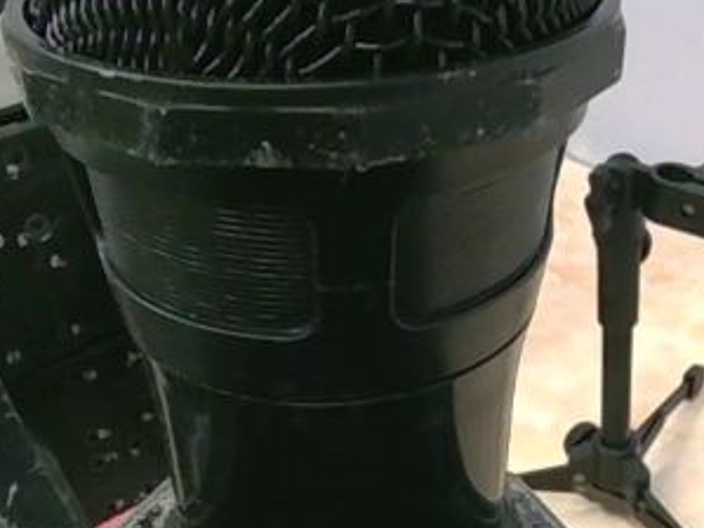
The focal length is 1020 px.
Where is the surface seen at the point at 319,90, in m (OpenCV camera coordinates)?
(-0.002, -0.011, 0.070)

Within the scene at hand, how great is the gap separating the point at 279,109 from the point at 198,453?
0.04 meters

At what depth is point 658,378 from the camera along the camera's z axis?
610 millimetres

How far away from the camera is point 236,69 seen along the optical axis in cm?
7.0

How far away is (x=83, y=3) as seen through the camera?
74mm

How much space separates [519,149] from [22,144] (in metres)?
0.14

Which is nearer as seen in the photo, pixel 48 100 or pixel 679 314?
pixel 48 100

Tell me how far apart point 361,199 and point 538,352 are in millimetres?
593

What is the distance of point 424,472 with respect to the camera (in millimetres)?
93

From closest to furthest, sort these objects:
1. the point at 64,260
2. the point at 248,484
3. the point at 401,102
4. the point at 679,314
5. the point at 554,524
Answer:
the point at 401,102 < the point at 248,484 < the point at 554,524 < the point at 64,260 < the point at 679,314

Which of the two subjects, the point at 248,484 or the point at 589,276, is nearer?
the point at 248,484

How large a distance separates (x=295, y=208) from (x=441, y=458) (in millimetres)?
31

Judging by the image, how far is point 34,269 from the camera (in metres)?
0.19

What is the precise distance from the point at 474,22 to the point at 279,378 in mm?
33

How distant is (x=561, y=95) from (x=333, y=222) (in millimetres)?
20

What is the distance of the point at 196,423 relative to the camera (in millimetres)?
92

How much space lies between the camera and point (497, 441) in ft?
0.33

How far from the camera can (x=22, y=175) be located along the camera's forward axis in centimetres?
19.0

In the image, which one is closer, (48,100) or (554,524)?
(48,100)

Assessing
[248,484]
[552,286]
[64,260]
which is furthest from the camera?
[552,286]

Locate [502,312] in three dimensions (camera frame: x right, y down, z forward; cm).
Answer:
(1.3, 0.4, 8.9)

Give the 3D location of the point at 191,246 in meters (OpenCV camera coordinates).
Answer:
(-0.012, -0.001, 0.080)

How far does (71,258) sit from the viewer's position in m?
0.20
